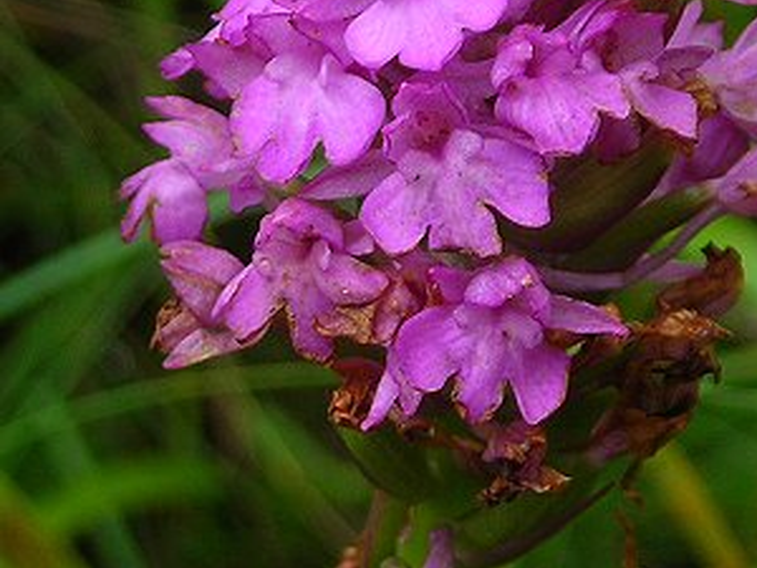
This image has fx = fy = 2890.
What's the z-distance of the point at (674,314) from the camera? A rough figure will do. Tell me briefly.
7 inches, roughly.
Give me the range from the camera to the individual orchid floret at (488,344). A rough figure will do. Tell me briefly.
I'd estimate 6 inches.
Find the distance between the flower stalk and the camera. A rough figure will do. Tell me briefly.
It's 6 inches away.
How far away does the point at (339,69) sit from the point where this was shot? A rough figure will do. Tell me briefly.
It's about 6 inches away.
